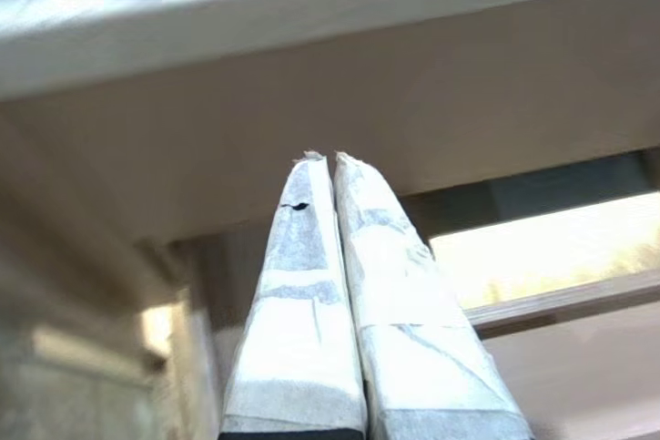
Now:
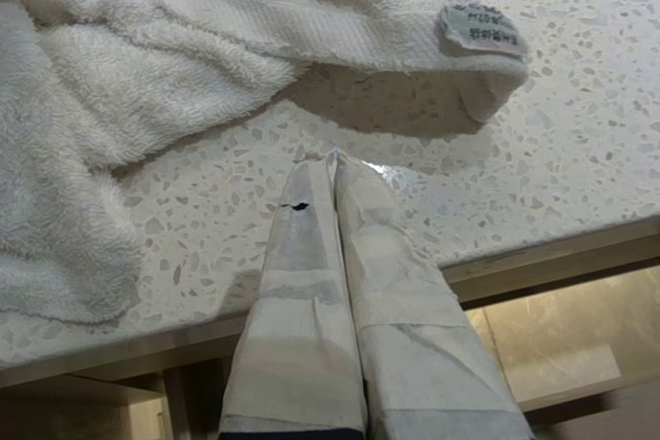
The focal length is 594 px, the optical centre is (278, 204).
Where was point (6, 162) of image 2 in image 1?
out of view
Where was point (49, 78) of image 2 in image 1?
out of view
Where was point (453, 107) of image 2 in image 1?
out of view
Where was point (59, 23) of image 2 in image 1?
out of view
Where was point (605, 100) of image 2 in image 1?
out of view
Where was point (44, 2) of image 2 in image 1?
out of view
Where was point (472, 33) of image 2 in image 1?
out of view
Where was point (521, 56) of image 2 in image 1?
out of view
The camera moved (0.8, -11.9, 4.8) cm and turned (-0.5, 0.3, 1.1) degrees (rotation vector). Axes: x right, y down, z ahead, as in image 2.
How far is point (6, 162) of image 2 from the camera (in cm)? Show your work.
Match in image 1: out of view, so can't triangulate
Depth by eye: about 16.6 cm
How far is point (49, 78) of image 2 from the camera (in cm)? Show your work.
Match in image 1: out of view, so can't triangulate
Depth by eye: about 16.5 cm
